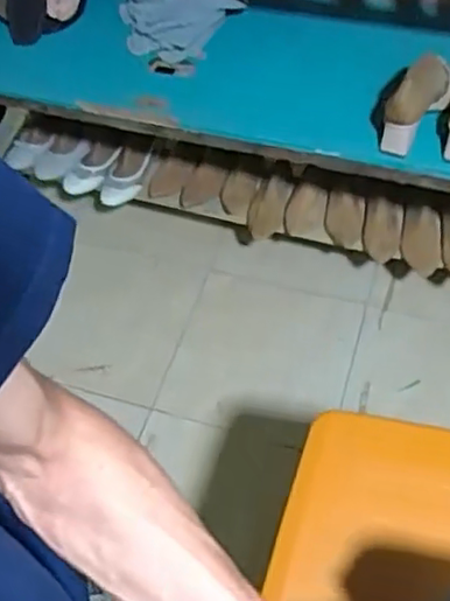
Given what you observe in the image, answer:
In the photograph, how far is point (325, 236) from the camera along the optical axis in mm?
1540

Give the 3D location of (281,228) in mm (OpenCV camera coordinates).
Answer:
(130, -166, 1620)

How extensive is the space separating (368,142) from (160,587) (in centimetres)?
90.8

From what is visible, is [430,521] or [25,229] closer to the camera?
[25,229]

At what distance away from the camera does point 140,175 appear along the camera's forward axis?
1.66 m

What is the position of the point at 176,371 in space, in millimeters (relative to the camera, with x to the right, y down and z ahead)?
(-117, 172, 1725)

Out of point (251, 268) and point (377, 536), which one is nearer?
point (377, 536)

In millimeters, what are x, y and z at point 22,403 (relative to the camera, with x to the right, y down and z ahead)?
(-105, 53, 371)

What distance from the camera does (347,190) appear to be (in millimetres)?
1583

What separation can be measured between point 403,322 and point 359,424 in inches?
40.85

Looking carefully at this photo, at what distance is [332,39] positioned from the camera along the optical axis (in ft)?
4.53

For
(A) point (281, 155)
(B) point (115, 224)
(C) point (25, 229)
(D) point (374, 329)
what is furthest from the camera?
(B) point (115, 224)

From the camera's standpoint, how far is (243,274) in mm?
1865

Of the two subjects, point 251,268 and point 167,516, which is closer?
point 167,516

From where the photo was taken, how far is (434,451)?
2.407 feet

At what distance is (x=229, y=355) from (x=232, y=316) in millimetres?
107

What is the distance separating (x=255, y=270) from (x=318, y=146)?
0.71m

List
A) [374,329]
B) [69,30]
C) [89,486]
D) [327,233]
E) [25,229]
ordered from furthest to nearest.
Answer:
1. [374,329]
2. [327,233]
3. [69,30]
4. [89,486]
5. [25,229]

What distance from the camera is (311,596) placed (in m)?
0.67

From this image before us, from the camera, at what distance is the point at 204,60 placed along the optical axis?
1346mm

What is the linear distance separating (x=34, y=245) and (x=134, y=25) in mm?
1138

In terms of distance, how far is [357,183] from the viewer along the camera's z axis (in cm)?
158.3

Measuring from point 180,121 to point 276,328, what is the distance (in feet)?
2.29
